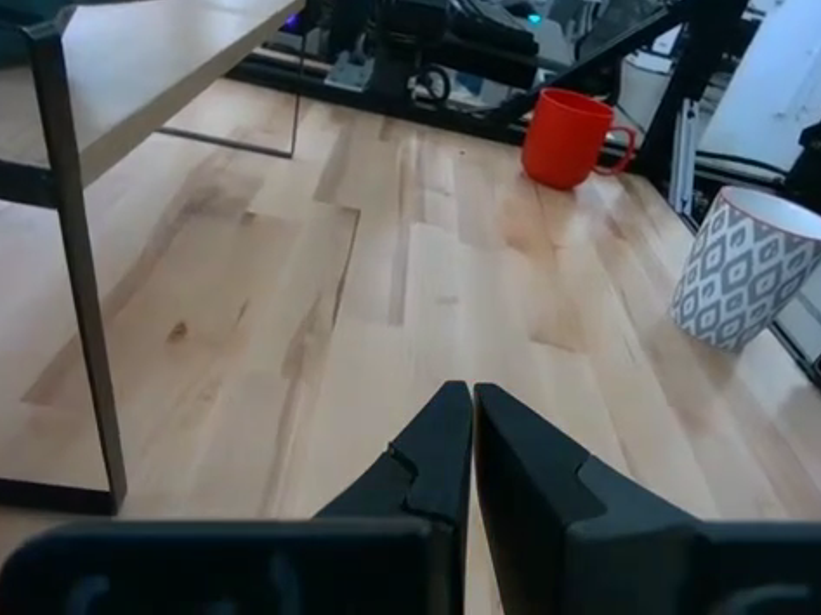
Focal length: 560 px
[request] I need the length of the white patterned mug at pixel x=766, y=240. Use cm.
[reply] 13.1 centimetres
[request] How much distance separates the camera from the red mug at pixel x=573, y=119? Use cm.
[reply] 66.3 centimetres
